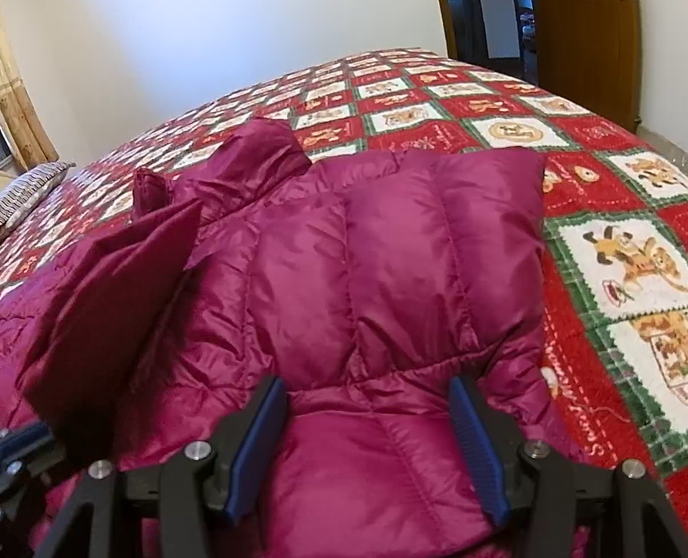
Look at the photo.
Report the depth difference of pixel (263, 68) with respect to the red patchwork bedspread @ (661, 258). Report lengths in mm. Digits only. 1423
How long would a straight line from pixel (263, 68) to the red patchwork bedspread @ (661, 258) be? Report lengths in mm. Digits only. 1879
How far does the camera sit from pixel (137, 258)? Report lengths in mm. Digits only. 114
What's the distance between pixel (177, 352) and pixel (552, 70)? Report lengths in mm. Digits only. 2616
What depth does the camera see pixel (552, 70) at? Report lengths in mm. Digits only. 1751
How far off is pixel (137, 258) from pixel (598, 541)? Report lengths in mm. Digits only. 164
